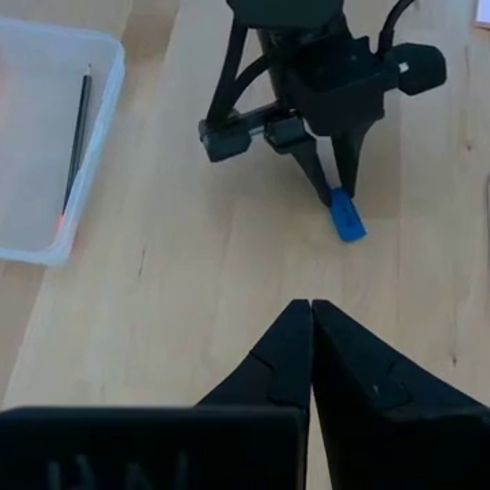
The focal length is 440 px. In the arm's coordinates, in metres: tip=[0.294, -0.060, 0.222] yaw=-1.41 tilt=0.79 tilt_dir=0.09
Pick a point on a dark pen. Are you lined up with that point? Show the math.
Dark pen: pixel (80, 116)
Going straight down, the gripper lands at: (259, 410)
Error right in the picture ≈ -0.165 m
Error up in the picture ≈ 0.246 m
Picture right, in the arm's axes = (cos(yaw), sin(yaw)) = (cos(-1.41), sin(-1.41)) = (0.160, -0.987)
Picture up, in the arm's axes = (-sin(yaw), cos(yaw)) = (0.987, 0.160)
Move = error right × picture right + error up × picture up = -0.165 × (0.160, -0.987) + 0.246 × (0.987, 0.160) = (0.216, 0.202) m
New position = tip + move = (0.294, -0.060) + (0.216, 0.202) = (0.510, 0.142) m
Length of the move = √(0.216² + 0.202²) = 0.296 m
Lined up (within 0.02 m)? 0.296 ≥ 0.02, so no
